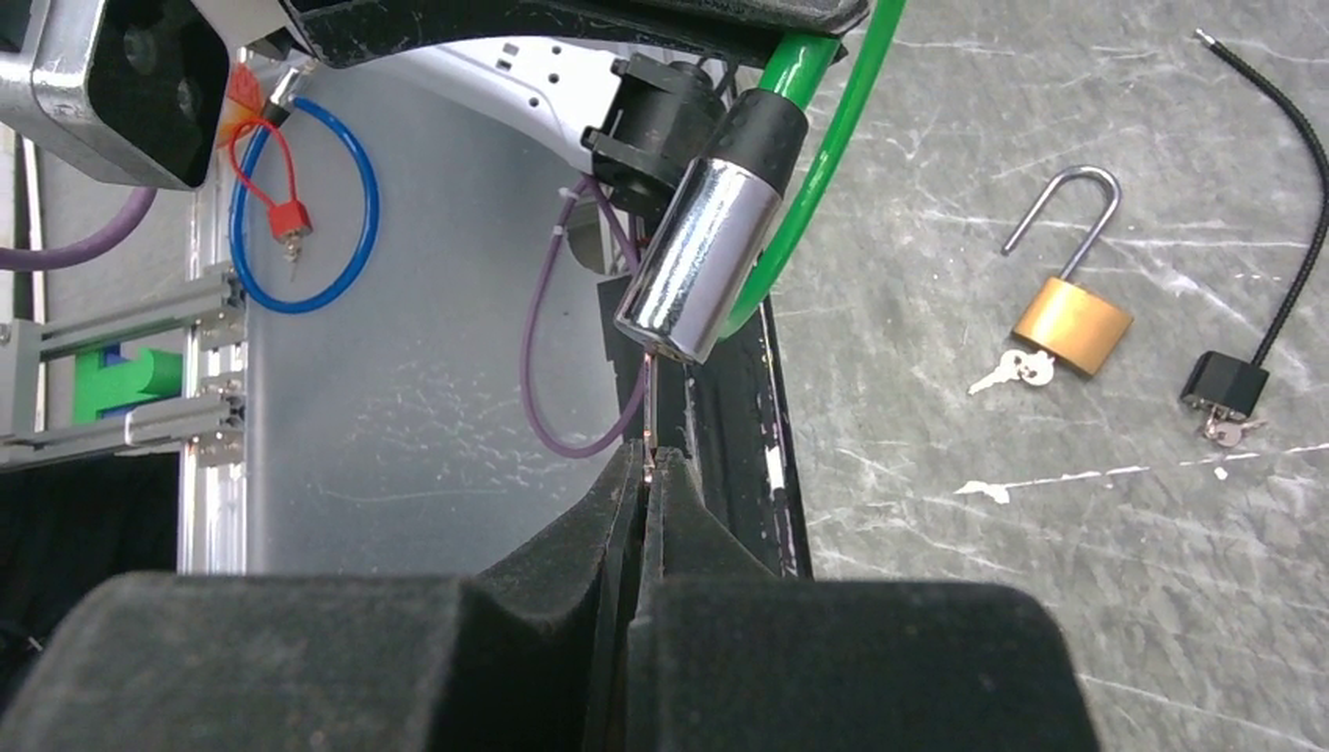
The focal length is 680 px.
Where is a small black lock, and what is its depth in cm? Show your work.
Pixel: (1224, 384)
Edge pixels: (1213, 411), (1235, 360)
Apparent size = √((1235 - 1213)² + (411 - 360)²) = 56 px
Physical size ≈ 3.4 cm
Distance from the camera = focal length · physical size / apparent size = 680 · 3.4 / 56 = 41.3 cm
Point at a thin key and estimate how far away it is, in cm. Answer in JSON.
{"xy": [1008, 368], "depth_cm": 45.4}
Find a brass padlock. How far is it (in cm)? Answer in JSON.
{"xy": [1072, 325], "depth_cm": 43.3}
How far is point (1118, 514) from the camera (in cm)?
42.3
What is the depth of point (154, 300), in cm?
67.4
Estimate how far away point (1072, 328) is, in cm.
43.3
